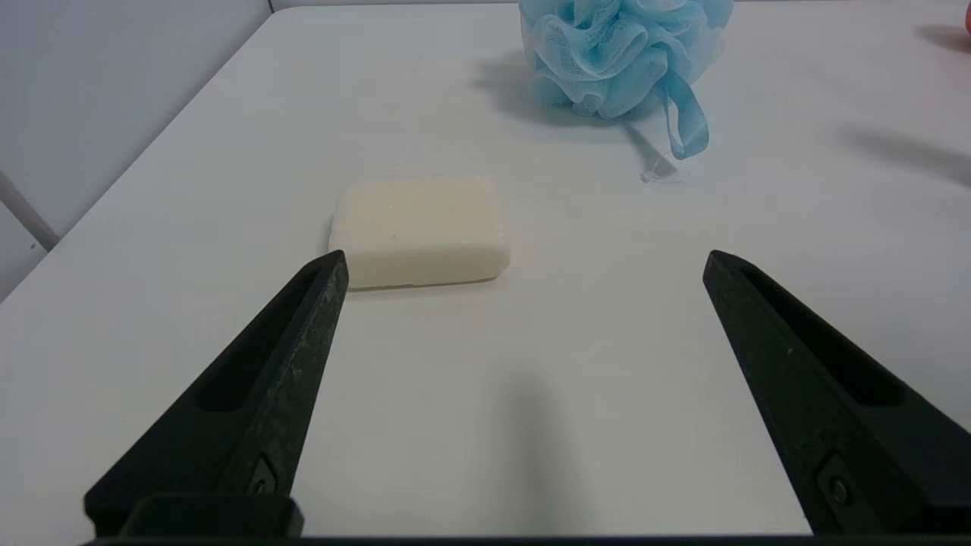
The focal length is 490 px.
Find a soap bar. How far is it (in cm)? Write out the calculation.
Pixel: (419, 230)
Opposite edges: (328, 239), (503, 225)
Size in the image = √((503 - 328)² + (239 - 225)²) = 176 px
Physical size ≈ 8.3 cm
Depth = focal length · physical size / size in the image = 490 · 8.3 / 176 = 23.1 cm
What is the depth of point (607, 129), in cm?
35.0
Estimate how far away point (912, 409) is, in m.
0.076
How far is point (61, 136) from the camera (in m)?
0.280
